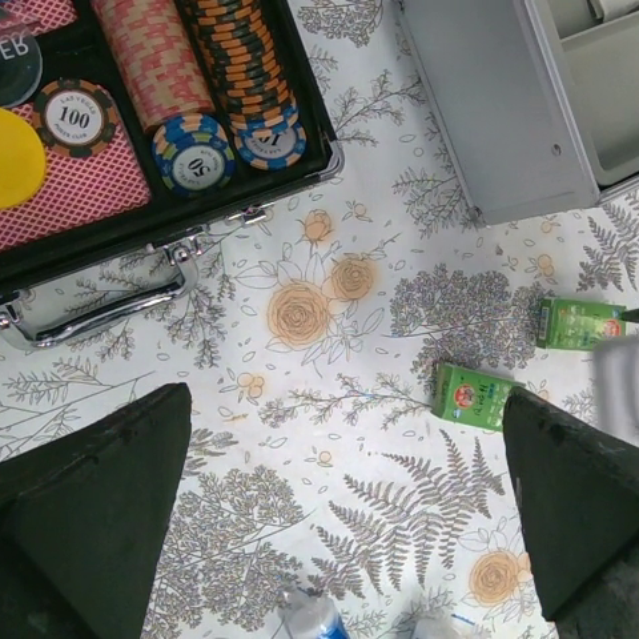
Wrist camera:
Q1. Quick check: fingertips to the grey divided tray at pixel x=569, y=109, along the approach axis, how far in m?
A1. approx. 0.166 m

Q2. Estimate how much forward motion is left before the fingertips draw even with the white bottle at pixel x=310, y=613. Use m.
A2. approx. 0.008 m

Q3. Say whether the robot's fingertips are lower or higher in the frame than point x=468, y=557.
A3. higher

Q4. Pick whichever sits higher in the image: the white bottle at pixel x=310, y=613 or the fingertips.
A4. the fingertips

